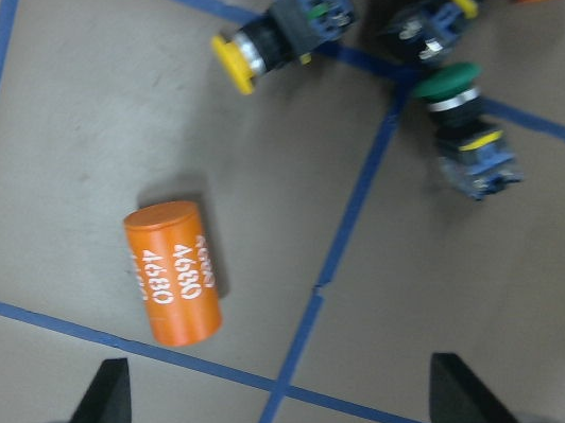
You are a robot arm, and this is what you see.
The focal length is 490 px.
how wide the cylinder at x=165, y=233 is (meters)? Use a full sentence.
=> The width of the cylinder at x=165, y=233 is 0.046 m.
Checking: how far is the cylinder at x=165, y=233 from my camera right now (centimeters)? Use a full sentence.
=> The camera is separated from the cylinder at x=165, y=233 by 28.8 cm.
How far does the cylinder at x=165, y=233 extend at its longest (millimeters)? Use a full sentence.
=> The longest visible dimension of the cylinder at x=165, y=233 is 88 mm.
